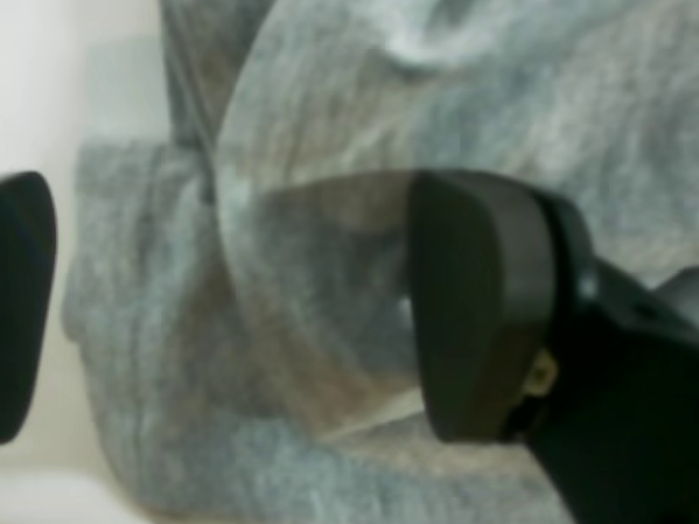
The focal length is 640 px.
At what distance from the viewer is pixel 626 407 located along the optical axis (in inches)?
2.92

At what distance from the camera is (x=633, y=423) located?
7.4cm

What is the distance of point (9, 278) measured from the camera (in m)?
0.09

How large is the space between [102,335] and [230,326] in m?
0.03

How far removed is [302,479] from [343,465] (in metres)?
0.01

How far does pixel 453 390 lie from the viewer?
0.09 m

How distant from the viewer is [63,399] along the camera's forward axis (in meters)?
0.18

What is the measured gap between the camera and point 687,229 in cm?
11.4

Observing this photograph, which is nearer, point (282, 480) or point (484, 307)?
point (484, 307)

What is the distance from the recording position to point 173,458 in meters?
0.14

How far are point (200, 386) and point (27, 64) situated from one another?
9.6 cm

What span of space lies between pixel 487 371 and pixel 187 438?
0.09 metres

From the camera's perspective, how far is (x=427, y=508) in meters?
0.14

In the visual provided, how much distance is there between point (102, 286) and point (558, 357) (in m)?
0.10

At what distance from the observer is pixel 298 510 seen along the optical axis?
0.14 meters

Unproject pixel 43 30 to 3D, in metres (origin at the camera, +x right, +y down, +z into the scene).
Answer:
(-0.079, -0.060, 0.152)

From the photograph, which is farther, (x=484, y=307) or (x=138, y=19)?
(x=138, y=19)

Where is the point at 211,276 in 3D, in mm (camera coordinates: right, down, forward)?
(-29, 3, 131)

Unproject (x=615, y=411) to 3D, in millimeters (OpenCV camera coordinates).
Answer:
(29, 16, 76)
